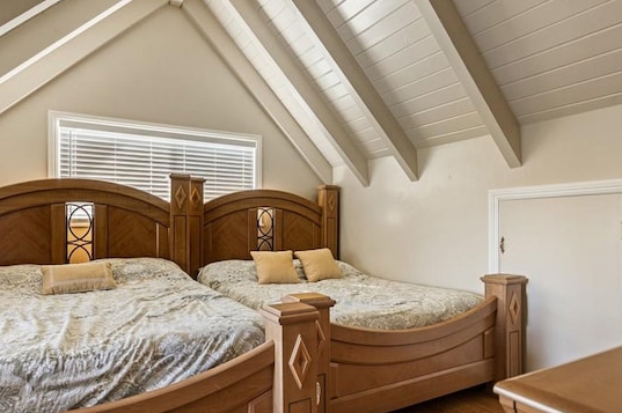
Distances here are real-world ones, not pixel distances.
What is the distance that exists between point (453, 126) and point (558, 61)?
0.88m

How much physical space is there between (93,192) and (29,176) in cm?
49

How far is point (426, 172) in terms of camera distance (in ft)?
11.4

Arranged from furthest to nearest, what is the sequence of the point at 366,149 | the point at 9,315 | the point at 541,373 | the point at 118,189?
the point at 366,149
the point at 118,189
the point at 9,315
the point at 541,373

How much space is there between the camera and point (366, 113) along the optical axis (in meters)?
3.33

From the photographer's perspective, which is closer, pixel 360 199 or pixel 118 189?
pixel 118 189

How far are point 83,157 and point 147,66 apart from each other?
3.14 feet

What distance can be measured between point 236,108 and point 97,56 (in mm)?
1219

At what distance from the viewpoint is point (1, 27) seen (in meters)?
2.10

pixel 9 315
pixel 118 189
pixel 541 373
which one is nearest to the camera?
pixel 541 373

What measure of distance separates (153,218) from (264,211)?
1.03 meters

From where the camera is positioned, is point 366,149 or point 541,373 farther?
point 366,149

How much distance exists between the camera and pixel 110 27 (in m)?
3.38

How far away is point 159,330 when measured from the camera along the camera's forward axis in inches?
65.4

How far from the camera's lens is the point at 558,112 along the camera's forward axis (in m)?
2.52

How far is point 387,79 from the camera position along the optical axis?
10.3 feet

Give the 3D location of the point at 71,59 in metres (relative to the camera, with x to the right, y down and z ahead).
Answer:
(-1.86, -1.14, 3.27)

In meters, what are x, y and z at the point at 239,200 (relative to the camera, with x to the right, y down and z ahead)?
(-0.67, -0.05, 3.85)

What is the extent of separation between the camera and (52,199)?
312cm

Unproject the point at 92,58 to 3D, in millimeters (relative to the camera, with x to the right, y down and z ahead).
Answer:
(-1781, -1205, 3421)

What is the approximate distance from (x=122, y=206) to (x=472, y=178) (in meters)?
2.74

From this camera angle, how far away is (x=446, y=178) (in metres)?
3.27
